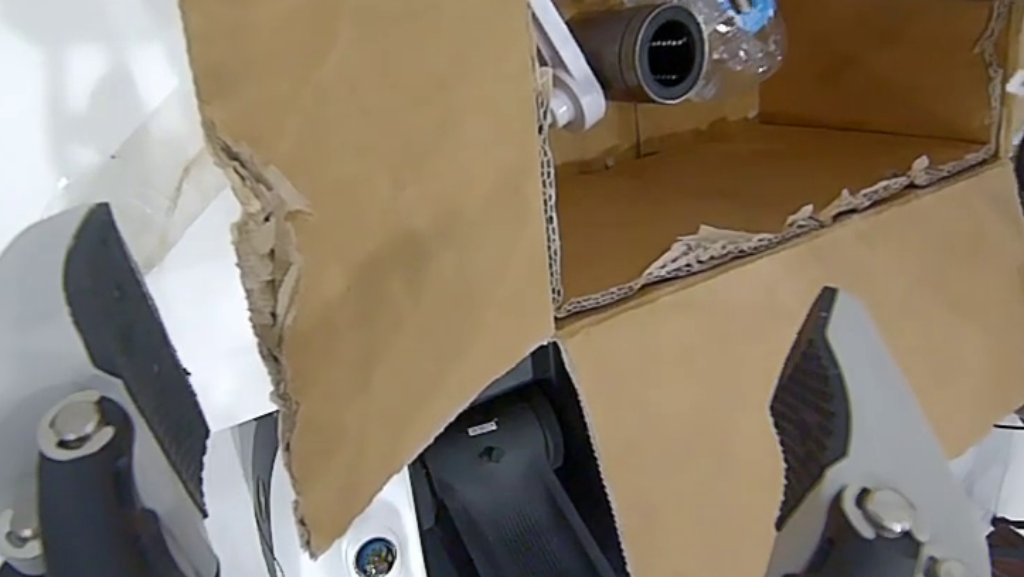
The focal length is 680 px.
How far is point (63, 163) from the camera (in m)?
0.295
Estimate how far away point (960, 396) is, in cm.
31.2
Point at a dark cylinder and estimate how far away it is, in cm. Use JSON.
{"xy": [646, 51], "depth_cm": 33.0}
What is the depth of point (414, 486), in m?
0.853
